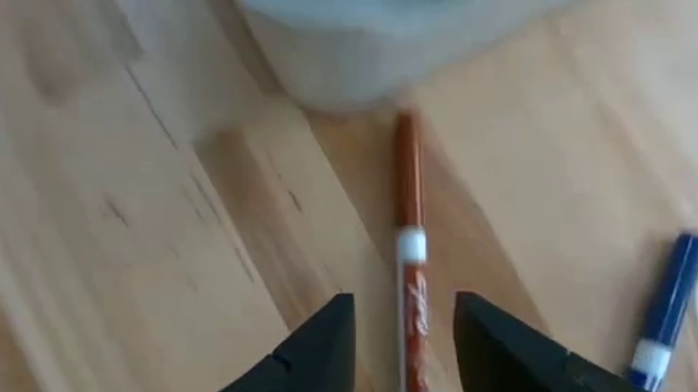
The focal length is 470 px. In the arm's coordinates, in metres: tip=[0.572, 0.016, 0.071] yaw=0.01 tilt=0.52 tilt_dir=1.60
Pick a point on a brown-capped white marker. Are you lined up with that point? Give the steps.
Brown-capped white marker: pixel (410, 296)
Where the gripper would land: (393, 309)
Offset right in the image ≈ 0.006 m
Offset up in the image ≈ 0.005 m
Image right, in the arm's axes = (cos(yaw), sin(yaw)) = (cos(0.01), sin(0.01)) = (1.000, 0.010)
Image up, in the arm's axes = (-sin(yaw), cos(yaw)) = (-0.010, 1.000)
Move = offset right × image right + offset up × image up = 0.006 × (1.000, 0.010) + 0.005 × (-0.010, 1.000) = (0.006, 0.005) m
Target = tip + move = (0.572, 0.016) + (0.006, 0.005) = (0.578, 0.021) m
Distance to move = √(0.006² + 0.005²) = 0.008 m
Lined up (within 0.02 m)? 0.008 < 0.02, so yes
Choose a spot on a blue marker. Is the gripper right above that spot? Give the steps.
Blue marker: pixel (666, 310)
Where the gripper would land: (393, 309)
Offset right in the image ≈ 0.103 m
Offset up in the image ≈ -0.001 m
Image right, in the arm's axes = (cos(yaw), sin(yaw)) = (cos(0.01), sin(0.01)) = (1.000, 0.010)
Image up, in the arm's axes = (-sin(yaw), cos(yaw)) = (-0.010, 1.000)
Move = offset right × image right + offset up × image up = 0.103 × (1.000, 0.010) + (-0.001) × (-0.010, 1.000) = (0.103, 0.000) m
Target = tip + move = (0.572, 0.016) + (0.103, 0.000) = (0.675, 0.016) m
Distance to move = √(0.103² + 0.000²) = 0.103 m
Lined up (within 0.02 m)? 0.103 ≥ 0.02, so no
